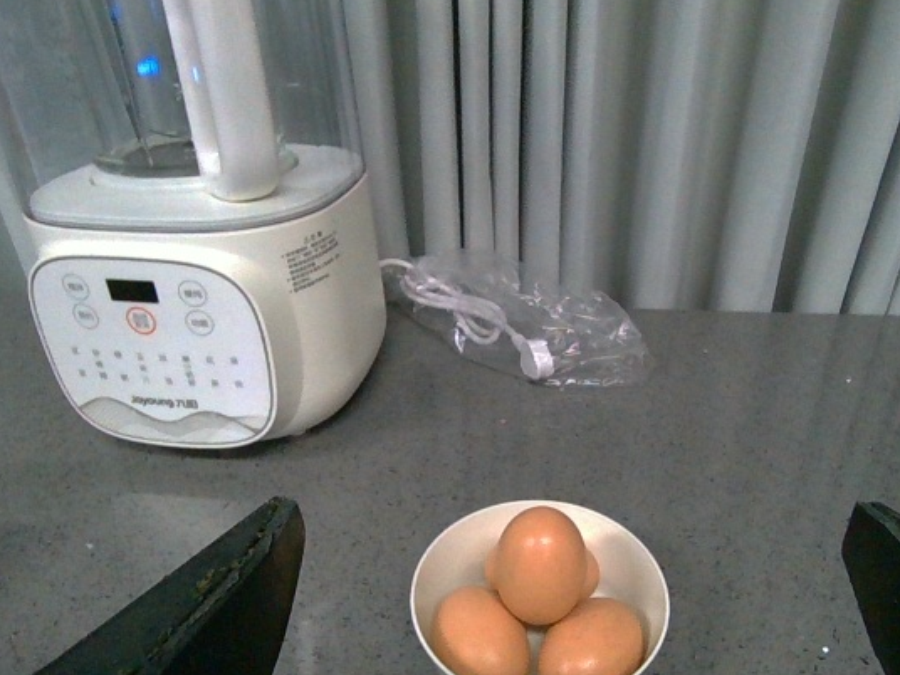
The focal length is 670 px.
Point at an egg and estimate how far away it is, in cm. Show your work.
Location: (541, 563)
Endpoints: (504, 604), (578, 529)
Apparent size = sqrt((578 - 504)^2 + (604 - 529)^2) = 105 px
Real size ≈ 4.8 cm
Distance = focal length * real size / apparent size = 670 * 4.8 / 105 = 30.6 cm
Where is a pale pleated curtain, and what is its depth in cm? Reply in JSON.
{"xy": [726, 126], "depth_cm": 61.2}
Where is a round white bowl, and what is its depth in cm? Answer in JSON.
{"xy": [628, 553], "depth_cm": 33.6}
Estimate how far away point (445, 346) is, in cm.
60.7
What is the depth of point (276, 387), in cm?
41.6
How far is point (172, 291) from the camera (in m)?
0.382
